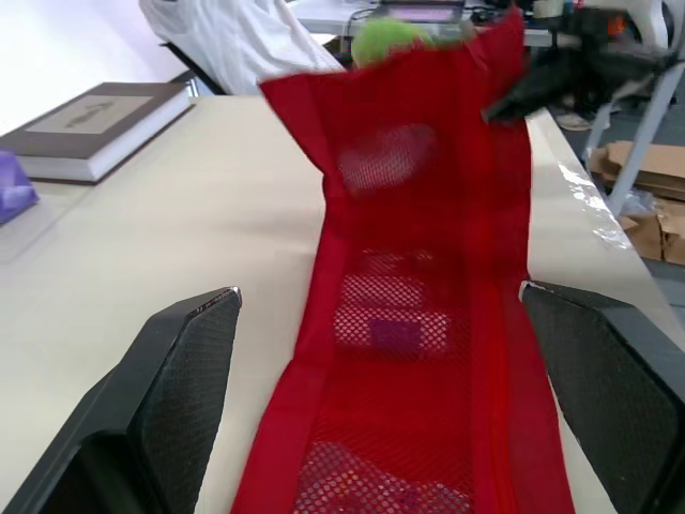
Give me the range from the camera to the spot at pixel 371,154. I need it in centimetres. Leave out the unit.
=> 29.7
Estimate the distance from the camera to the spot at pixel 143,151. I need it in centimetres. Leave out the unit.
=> 56.3
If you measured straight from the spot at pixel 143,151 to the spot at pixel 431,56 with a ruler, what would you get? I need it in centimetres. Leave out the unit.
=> 46.0
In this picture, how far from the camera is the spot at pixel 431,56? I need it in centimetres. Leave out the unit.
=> 23.7
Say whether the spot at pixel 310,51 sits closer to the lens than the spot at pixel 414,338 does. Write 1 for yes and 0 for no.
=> 0
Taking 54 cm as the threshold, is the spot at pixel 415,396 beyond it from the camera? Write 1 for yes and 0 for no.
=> 0
